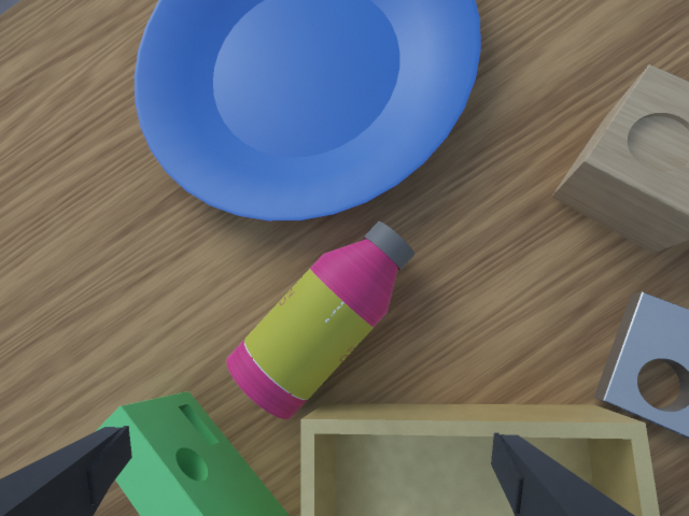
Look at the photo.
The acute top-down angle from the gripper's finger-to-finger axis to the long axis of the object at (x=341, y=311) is 48 deg.
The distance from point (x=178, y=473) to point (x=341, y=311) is 11.6 cm.
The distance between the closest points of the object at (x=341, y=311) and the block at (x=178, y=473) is 4.7 cm.
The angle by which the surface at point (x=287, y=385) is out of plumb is 54 deg.
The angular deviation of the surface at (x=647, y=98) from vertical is 90 deg.
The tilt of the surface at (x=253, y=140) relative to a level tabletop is 0 deg.
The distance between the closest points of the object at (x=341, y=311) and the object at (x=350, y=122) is 1.7 cm.
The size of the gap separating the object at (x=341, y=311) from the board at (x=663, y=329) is 12.6 cm.
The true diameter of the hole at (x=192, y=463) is 2.2 cm.
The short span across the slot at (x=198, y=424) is 1.2 cm.
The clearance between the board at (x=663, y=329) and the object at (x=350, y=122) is 14.4 cm.
